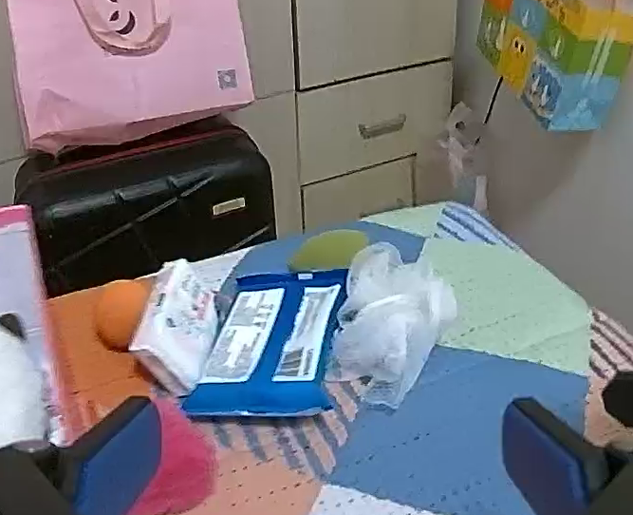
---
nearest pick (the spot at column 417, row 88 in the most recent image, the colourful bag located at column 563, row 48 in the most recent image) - the colourful bag located at column 563, row 48 in the most recent image
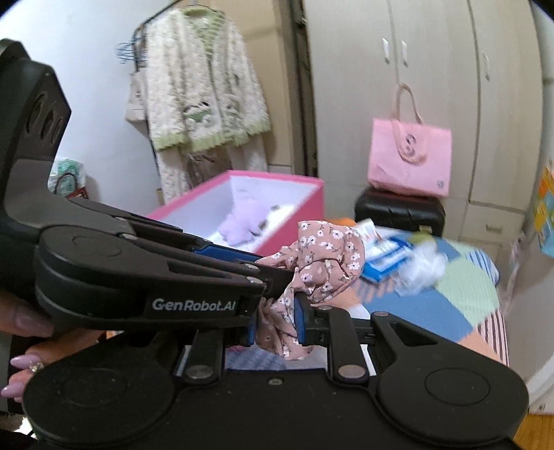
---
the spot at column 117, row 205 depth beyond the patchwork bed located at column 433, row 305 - 40.1 inches
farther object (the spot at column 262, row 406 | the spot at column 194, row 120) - the spot at column 194, row 120
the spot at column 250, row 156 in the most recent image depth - 50.5 inches
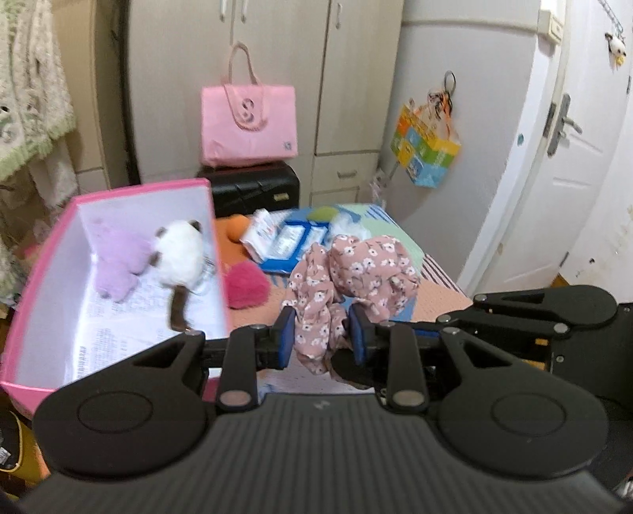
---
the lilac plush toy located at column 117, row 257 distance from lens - 12.9 inches
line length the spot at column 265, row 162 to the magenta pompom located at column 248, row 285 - 30.6 inches
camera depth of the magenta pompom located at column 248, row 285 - 13.3 inches
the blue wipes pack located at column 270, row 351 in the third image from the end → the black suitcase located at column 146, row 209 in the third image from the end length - 22.7 inches
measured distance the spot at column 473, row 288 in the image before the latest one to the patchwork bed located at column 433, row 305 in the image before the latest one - 3.7 inches
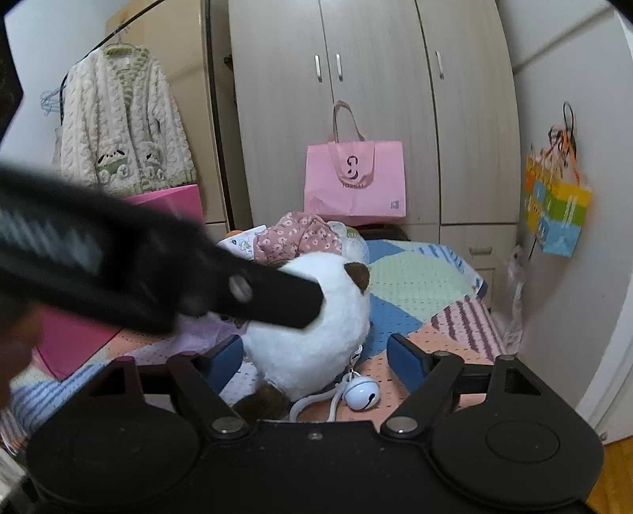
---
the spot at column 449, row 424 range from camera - 2.1 inches
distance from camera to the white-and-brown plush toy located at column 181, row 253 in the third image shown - 13.0 inches
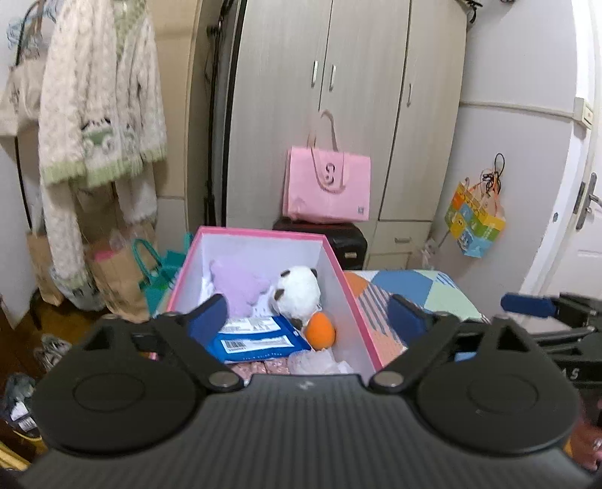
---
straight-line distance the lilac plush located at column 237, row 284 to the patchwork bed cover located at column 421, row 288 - 15.1 inches
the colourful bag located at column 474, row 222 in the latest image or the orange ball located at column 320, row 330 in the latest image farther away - the colourful bag
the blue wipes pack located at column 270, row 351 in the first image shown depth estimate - 15.8 inches
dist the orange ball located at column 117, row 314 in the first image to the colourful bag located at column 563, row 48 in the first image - 29.8 inches
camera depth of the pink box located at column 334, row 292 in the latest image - 15.3 inches
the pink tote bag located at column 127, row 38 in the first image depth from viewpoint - 35.8 inches
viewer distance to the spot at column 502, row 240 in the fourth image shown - 39.8 inches
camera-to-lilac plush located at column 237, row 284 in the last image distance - 16.8 inches
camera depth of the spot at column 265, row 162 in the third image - 40.3 inches
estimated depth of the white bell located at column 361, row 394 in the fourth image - 5.5 inches
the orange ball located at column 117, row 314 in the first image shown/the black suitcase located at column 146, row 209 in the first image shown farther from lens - the black suitcase
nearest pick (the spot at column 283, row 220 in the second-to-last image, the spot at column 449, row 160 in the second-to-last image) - the spot at column 283, row 220 in the second-to-last image
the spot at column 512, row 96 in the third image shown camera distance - 26.1 inches
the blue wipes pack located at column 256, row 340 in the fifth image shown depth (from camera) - 12.8 inches
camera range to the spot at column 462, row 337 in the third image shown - 3.6 inches
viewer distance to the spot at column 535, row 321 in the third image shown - 4.5 inches
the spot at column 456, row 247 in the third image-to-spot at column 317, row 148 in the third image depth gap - 7.7 inches
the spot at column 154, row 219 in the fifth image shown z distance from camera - 45.4 inches
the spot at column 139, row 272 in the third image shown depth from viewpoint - 13.8 inches
